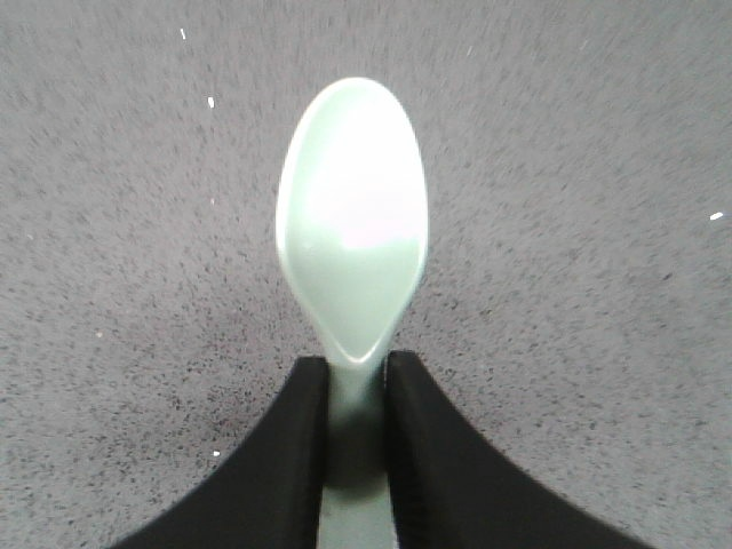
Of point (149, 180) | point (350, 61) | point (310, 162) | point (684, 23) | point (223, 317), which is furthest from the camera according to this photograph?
point (684, 23)

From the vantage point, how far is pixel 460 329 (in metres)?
0.360

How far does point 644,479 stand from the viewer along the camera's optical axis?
335mm

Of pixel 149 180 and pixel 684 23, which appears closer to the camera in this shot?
pixel 149 180

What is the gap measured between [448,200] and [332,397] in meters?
0.294

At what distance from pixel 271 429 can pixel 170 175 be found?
1.071 ft

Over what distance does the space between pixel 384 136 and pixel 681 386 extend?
32.4 centimetres

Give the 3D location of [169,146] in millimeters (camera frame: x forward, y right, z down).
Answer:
(391, -127, -71)

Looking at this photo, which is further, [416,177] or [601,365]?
[601,365]

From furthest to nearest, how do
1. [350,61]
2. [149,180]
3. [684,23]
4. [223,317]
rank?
1. [684,23]
2. [350,61]
3. [149,180]
4. [223,317]

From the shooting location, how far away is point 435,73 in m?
0.432

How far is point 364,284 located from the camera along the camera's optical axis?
119mm

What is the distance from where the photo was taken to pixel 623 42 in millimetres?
455

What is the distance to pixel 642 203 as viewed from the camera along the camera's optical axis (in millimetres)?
403

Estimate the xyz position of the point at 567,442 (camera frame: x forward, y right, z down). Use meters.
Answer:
(0.340, 0.127, 0.115)

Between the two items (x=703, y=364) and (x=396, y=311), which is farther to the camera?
(x=703, y=364)

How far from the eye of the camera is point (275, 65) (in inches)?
16.65

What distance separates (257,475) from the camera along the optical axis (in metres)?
0.074

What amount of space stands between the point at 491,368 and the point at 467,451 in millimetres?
284

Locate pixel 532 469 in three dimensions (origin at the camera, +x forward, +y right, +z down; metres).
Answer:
(0.333, 0.104, 0.129)

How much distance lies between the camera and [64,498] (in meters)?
0.309

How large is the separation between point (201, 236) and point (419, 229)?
26.8 centimetres

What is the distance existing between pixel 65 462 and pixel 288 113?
0.859 feet
